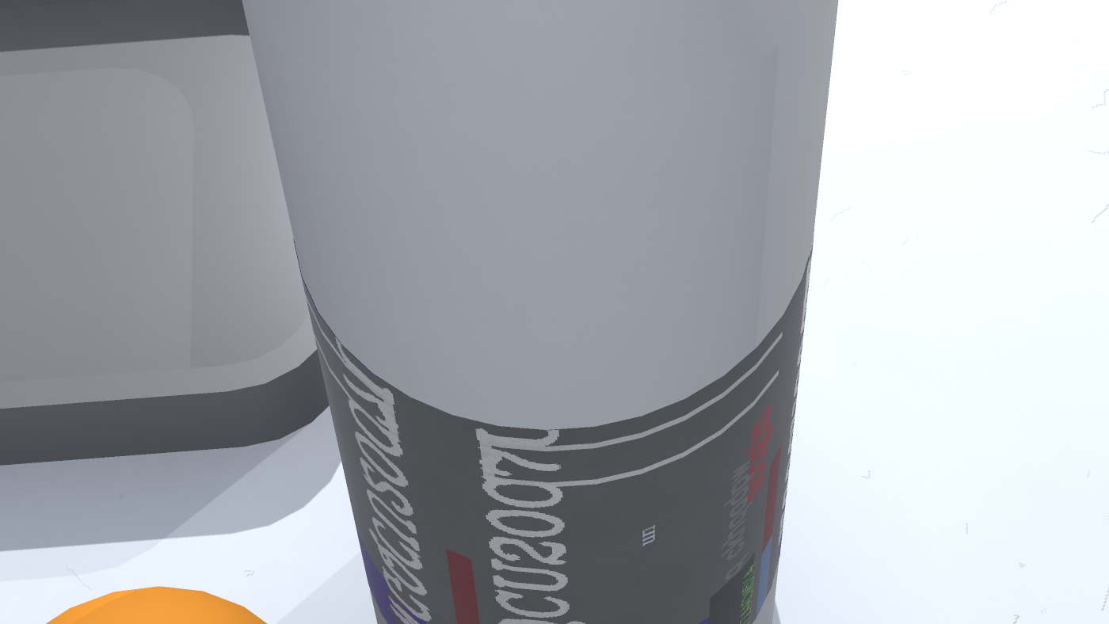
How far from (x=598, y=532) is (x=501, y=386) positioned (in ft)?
0.17

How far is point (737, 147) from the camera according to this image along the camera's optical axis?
13.12 inches

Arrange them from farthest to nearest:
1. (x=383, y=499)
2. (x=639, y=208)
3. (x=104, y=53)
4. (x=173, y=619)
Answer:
1. (x=104, y=53)
2. (x=173, y=619)
3. (x=383, y=499)
4. (x=639, y=208)

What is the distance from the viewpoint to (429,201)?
332mm

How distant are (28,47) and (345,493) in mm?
158

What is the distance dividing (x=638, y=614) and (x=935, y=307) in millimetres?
162

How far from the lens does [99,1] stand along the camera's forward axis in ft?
2.06

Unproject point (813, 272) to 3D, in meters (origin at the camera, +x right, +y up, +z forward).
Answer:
(0.063, 0.009, 0.580)

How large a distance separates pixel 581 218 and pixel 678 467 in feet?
0.27

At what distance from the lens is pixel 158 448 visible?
557 mm

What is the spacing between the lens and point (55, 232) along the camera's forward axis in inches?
23.22

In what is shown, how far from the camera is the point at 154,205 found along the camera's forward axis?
0.59 m

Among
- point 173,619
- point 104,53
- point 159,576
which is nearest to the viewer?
point 173,619

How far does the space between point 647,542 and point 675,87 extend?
0.12m

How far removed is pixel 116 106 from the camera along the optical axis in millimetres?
610

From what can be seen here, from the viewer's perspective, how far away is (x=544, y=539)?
41.2 centimetres

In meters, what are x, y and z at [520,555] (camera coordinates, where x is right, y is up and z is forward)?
(-0.006, -0.043, 0.419)

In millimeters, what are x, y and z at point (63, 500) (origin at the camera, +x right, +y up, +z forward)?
(-113, -43, 553)

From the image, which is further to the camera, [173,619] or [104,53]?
[104,53]

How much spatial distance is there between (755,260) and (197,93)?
0.28 metres

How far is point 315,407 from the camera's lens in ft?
1.83

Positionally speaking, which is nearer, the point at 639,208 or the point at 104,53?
the point at 639,208
